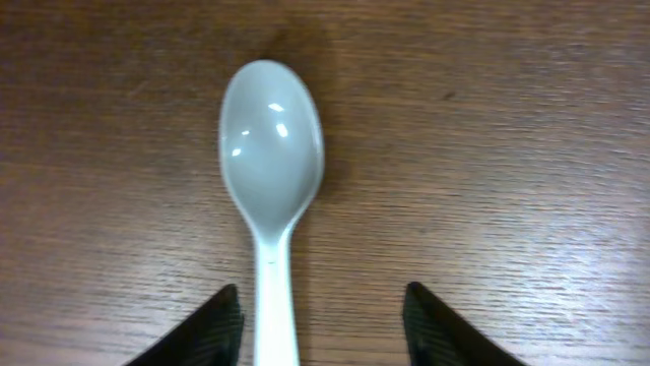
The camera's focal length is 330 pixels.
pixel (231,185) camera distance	107 mm
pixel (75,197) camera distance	125 mm
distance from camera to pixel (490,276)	124 mm
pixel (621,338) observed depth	130 mm
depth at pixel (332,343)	141 mm
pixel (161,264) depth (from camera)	133 mm
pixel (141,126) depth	114 mm
